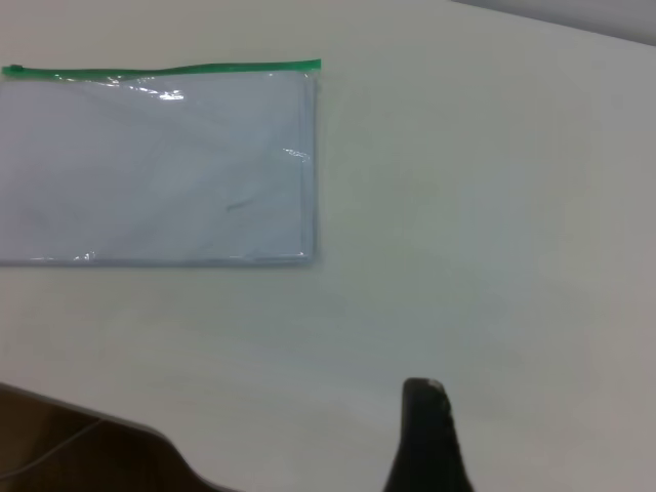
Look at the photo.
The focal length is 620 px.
Where in the image do you see the bag, and how far from the camera (in centimetres)? Answer "None" if you can't see it.
Answer:
<154, 169>, 58.1 centimetres
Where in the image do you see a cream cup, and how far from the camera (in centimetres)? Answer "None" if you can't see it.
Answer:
None
The spot at <436, 475> and the spot at <313, 342>: how much farther off is the second one? Measure in centimetres. Reply in plain English.
Answer:
The distance from the camera to the spot at <313, 342> exceeds that to the spot at <436, 475> by 40.6 centimetres.
How far is the spot at <100, 161> from where the picture was taken? Measure in centimetres. Reply in plain English.
Answer:
Relative to the camera, the spot at <100, 161> sits at a depth of 58.3 centimetres.
